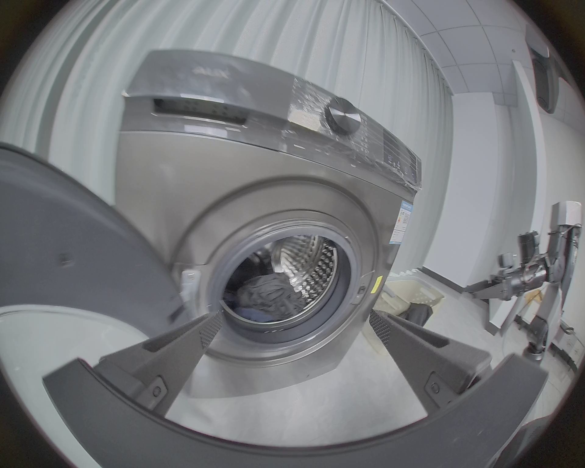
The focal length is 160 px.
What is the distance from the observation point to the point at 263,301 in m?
0.44

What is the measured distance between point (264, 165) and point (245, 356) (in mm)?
408

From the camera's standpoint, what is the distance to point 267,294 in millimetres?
454

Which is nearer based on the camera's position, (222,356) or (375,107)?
(222,356)

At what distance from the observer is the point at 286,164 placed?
0.21m

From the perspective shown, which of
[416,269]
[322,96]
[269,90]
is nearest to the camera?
[269,90]

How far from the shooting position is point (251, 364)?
12.70 inches

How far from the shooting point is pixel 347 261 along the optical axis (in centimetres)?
34.3

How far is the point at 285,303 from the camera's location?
0.45m

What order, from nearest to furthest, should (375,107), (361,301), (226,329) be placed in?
(226,329)
(361,301)
(375,107)

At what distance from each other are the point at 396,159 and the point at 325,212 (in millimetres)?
204

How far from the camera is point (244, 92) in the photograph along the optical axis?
0.15 m

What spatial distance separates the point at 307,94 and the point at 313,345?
566mm

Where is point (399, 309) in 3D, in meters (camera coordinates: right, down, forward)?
(0.483, 0.346, 0.585)

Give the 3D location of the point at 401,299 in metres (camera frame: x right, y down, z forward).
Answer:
(0.489, 0.297, 0.587)

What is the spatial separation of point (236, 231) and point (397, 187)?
1.142ft

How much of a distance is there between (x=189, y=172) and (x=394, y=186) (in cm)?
37.8

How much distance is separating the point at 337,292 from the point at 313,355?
0.22m

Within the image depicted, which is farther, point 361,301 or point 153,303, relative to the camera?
point 361,301

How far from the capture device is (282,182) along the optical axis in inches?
8.75

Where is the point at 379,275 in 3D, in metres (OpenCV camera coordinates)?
(0.241, 0.117, 0.396)

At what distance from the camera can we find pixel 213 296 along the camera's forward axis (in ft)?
0.77

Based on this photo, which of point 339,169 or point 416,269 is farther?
point 416,269
